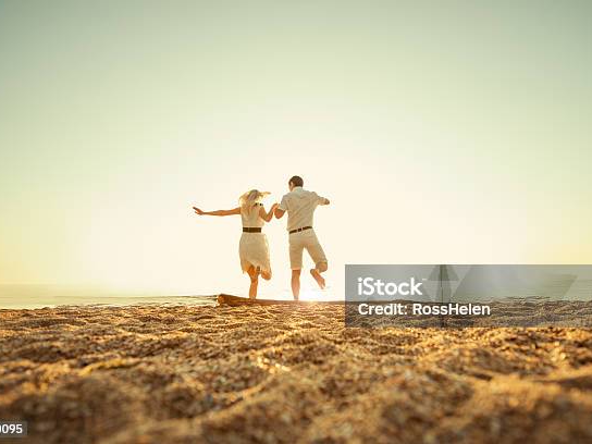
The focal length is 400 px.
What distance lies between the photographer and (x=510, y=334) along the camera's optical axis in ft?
9.70

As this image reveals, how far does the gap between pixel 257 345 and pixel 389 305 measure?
12.8 feet

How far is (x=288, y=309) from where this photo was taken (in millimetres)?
6135

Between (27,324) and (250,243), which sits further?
(250,243)

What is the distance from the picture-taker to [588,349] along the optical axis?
2.42 metres

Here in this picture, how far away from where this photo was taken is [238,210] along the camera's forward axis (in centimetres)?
787

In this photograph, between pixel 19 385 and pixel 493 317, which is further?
pixel 493 317

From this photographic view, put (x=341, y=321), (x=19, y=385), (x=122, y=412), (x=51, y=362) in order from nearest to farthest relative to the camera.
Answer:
(x=122, y=412) → (x=19, y=385) → (x=51, y=362) → (x=341, y=321)

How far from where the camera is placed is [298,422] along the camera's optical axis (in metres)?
1.60

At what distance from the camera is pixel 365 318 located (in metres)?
4.86

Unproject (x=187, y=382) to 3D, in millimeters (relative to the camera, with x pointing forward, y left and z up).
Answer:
(2033, 561, -831)

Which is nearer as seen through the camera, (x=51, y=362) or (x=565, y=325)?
(x=51, y=362)

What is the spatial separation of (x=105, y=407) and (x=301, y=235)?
571 centimetres

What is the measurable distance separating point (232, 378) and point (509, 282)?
12.6 m

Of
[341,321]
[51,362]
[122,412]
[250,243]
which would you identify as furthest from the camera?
[250,243]

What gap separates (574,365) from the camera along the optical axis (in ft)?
7.35

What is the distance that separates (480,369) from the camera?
7.17 feet

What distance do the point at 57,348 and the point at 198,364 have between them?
3.50ft

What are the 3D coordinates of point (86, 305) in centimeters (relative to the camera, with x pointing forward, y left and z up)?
(778, 418, -167)

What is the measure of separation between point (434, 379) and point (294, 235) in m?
5.46

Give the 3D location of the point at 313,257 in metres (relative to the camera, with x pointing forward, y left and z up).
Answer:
(7.39, -0.33, -0.66)

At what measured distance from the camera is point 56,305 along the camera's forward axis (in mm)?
7804

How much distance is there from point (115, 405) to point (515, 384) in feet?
5.56
